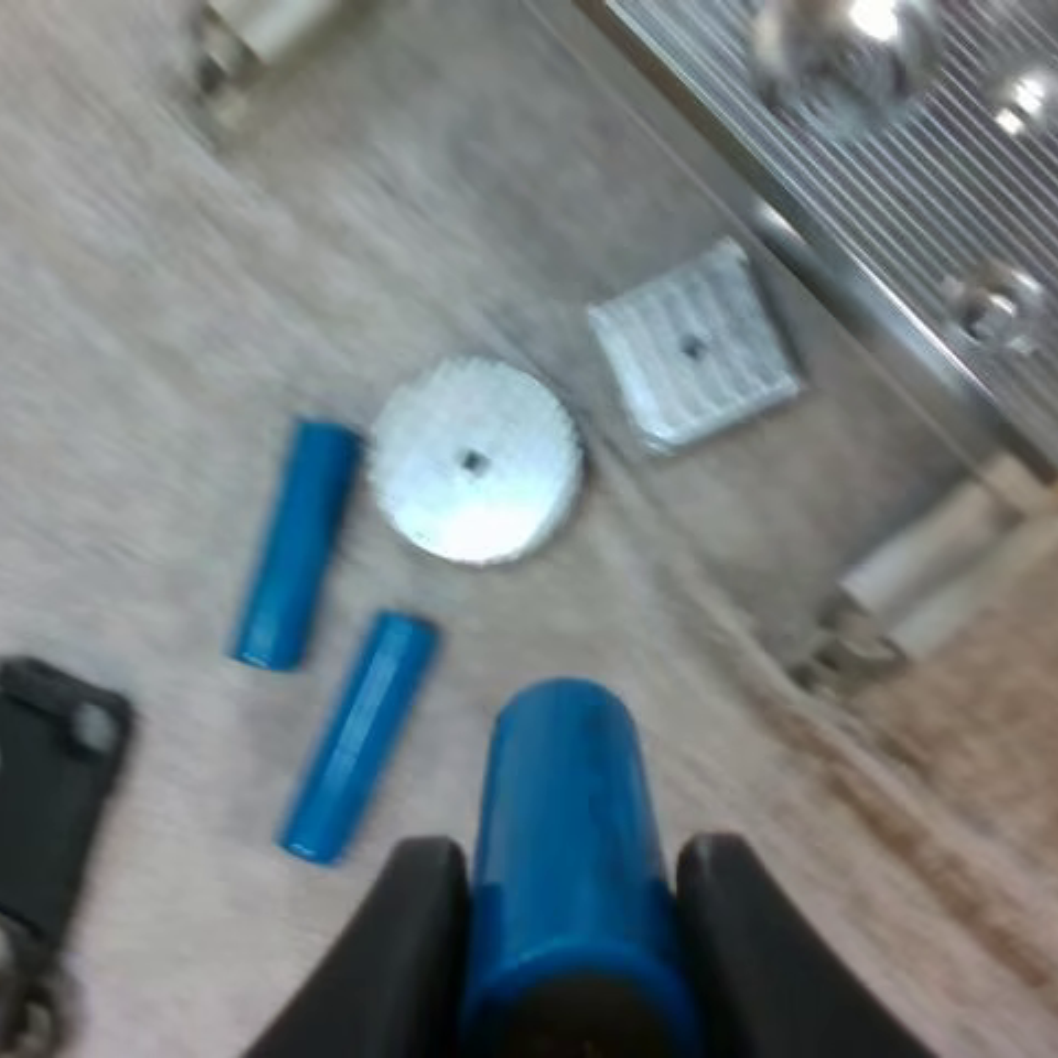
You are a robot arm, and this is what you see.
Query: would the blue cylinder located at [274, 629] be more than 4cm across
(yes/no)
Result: no
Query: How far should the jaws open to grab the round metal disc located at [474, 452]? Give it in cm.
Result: Just about 5.0cm.
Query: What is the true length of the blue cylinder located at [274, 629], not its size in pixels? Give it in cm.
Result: Maybe 6.2cm.
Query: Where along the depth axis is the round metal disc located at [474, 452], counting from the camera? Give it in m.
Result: About 0.315m from the camera.
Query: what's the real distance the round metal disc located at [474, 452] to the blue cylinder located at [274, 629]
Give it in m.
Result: Roughly 0.067m in a straight line.
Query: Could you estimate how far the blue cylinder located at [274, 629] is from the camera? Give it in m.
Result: Around 0.331m.
